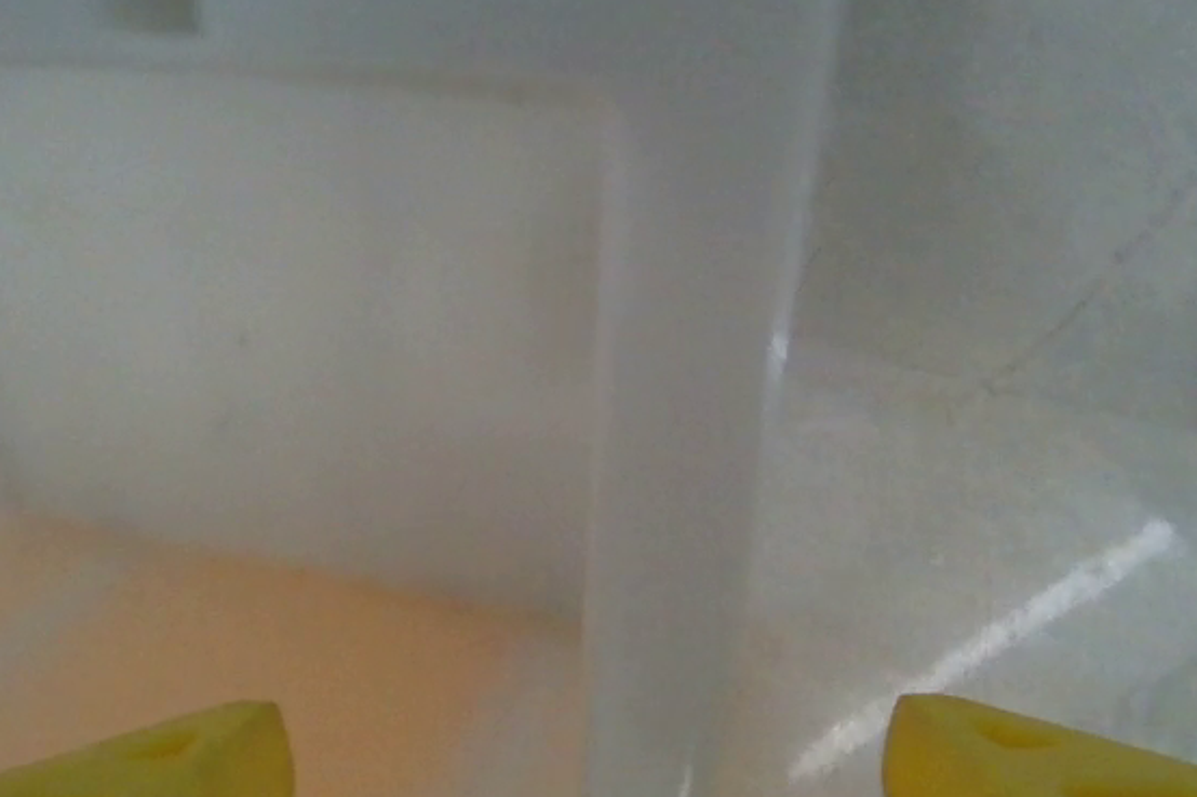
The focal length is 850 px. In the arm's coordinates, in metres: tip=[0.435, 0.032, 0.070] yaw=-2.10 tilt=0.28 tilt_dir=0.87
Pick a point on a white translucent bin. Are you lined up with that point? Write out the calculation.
White translucent bin: at (690, 549)
Going straight down, the gripper lands at: (663, 530)
Offset right in the image: about 0.004 m
Offset up in the image: about -0.005 m
Image right, in the arm's axes = (cos(yaw), sin(yaw)) = (cos(-2.10), sin(-2.10)) = (-0.505, -0.863)
Image up, in the arm's axes = (-sin(yaw), cos(yaw)) = (0.863, -0.505)
Move = offset right * image right + offset up * image up = 0.004 * (-0.505, -0.863) + (-0.005) * (0.863, -0.505) = (-0.006, -0.001) m
New position = tip + move = (0.435, 0.032) + (-0.006, -0.001) = (0.429, 0.031) m
Distance to move = sqrt((-0.006)^2 + (-0.001)^2) = 0.006 m
Lined up (within 0.02 m)? 0.006 < 0.02, so yes
